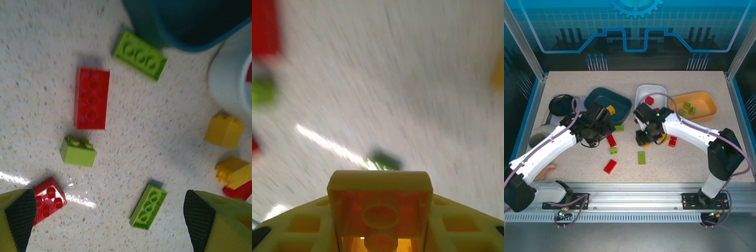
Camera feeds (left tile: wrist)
(1) Roughly how long would you say the flat green brick @ (147, 205) is?
(A) 4.7 centimetres
(B) 6.6 centimetres
Solution: B
(2) How wide does the green plate @ (140, 55) measure?
(A) 3.1 centimetres
(B) 2.0 centimetres
Solution: A
(3) From where this photo was taken, how far away is the green plate @ (140, 55)?
(A) 143.6 centimetres
(B) 43.0 centimetres
(C) 78.6 centimetres
(D) 23.5 centimetres
Solution: D
(4) Find the distance between the green plate @ (140, 55) and the long red brick @ (91, 98).
(A) 7.9 centimetres
(B) 60.4 centimetres
(C) 30.7 centimetres
(D) 15.6 centimetres
Solution: A
(5) Measure the teal tray @ (191, 21) to the white tray @ (233, 88), straight line.
(A) 7.0 centimetres
(B) 9.9 centimetres
(C) 5.0 centimetres
Solution: B
